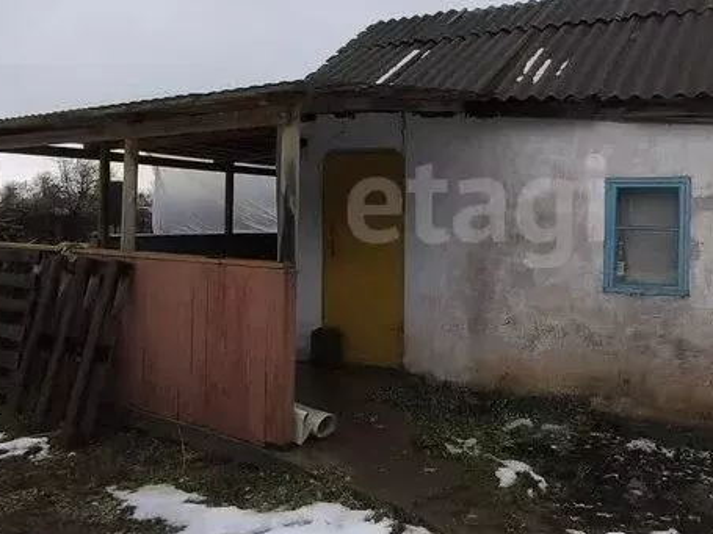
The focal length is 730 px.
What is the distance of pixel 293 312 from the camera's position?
499cm

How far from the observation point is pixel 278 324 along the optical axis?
5139 millimetres

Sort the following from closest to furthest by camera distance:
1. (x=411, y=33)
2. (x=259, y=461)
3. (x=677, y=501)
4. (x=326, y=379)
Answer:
(x=677, y=501) → (x=259, y=461) → (x=326, y=379) → (x=411, y=33)

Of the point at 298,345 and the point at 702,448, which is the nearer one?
the point at 702,448

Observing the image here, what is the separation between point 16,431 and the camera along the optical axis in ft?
20.8

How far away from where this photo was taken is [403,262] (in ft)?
23.4

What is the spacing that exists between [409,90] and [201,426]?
291cm

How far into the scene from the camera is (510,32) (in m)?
7.67

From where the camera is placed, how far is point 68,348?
650 centimetres

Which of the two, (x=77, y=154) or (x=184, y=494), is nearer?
(x=184, y=494)

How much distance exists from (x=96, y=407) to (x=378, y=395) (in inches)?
86.9

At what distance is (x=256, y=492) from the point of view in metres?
4.87

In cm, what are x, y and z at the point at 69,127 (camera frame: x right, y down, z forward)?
(-263, -135, 736)

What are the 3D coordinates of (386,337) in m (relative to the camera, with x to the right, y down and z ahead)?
(0.34, 0.68, 7.39)

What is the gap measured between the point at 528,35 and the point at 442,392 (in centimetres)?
383

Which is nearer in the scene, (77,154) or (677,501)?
(677,501)

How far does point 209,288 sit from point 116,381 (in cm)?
142

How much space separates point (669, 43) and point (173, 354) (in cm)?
504

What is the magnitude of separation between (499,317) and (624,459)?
1775 mm

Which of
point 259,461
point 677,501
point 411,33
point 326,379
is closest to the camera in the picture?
point 677,501

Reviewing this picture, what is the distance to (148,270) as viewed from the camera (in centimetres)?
627

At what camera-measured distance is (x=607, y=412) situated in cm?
593

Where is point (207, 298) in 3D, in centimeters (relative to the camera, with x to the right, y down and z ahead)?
(-106, 21, 573)
